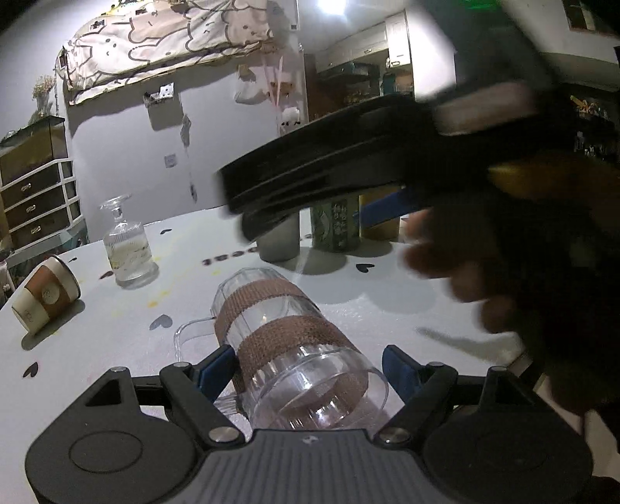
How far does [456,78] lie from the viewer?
133.7 cm

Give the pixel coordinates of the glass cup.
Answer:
(287, 341)

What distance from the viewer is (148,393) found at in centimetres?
8.5

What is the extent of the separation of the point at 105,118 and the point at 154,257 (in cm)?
98.6

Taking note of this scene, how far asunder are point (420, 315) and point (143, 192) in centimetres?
126.4

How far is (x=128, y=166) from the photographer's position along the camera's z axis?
102.1cm

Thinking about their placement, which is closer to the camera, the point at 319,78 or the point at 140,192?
the point at 140,192

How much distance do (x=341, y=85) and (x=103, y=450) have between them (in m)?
3.972

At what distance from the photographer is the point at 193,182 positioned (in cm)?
118.4

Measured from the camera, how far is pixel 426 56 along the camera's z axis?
1455mm

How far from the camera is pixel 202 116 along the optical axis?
105.9cm

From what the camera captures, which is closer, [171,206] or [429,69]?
[171,206]

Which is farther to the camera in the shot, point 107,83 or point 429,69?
point 429,69

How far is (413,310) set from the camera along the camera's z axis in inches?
10.94

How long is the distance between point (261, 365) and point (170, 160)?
127.7cm

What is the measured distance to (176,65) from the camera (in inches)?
34.12

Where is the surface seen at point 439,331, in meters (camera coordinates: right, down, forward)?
(0.122, 0.045, 0.247)

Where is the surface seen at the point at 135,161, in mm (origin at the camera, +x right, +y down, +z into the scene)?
(-756, -532, 1024)
